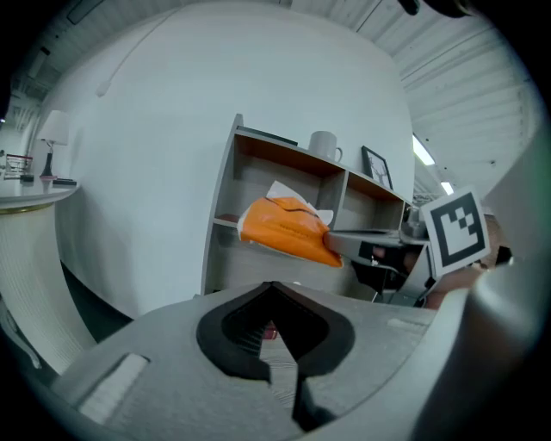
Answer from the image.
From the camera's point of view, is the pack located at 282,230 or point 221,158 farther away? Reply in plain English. Point 221,158 is further away.
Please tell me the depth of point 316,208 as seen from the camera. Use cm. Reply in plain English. The depth is 44.4 cm.
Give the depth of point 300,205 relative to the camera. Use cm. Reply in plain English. It's about 19.3 cm away.
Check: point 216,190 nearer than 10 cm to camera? No
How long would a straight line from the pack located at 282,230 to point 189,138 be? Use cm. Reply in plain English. The distance is about 46.2 cm.
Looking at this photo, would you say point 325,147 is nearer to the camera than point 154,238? Yes
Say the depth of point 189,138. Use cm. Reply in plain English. It's roughly 35.9 cm from the lens.
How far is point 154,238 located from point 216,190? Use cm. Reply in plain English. About 35.6 cm, straight-line.
